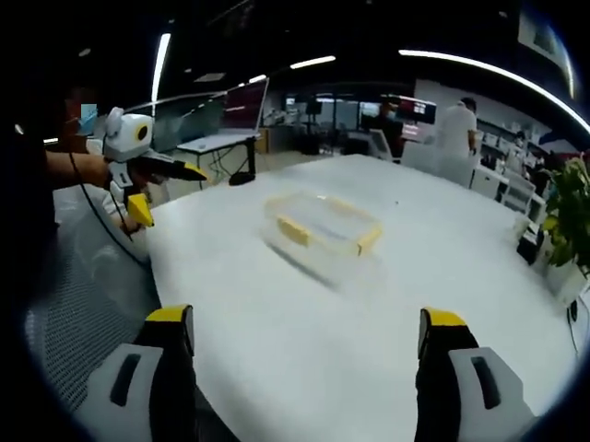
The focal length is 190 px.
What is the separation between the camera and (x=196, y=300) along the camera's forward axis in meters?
0.226

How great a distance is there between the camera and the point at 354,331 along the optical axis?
7.80 inches

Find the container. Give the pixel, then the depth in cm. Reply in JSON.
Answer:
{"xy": [323, 228], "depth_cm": 38.8}

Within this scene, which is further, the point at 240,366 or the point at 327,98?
the point at 327,98

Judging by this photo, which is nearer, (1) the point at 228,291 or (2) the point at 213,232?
(1) the point at 228,291

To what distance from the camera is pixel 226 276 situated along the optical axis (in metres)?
0.271

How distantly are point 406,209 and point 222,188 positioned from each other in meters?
0.564

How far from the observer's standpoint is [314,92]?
13.347 ft

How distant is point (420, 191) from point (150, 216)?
0.764m

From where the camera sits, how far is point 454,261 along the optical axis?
0.949 ft

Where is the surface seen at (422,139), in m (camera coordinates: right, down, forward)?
(2.016, -1.430, 2.624)

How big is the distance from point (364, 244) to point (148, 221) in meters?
0.259

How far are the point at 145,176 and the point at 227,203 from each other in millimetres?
262

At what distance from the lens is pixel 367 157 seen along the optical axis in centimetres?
110.7

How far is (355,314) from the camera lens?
8.63 inches

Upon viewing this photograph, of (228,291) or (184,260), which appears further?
(184,260)

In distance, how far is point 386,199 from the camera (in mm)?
529

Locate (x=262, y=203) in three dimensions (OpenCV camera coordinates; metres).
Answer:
(-0.105, -0.054, 0.492)
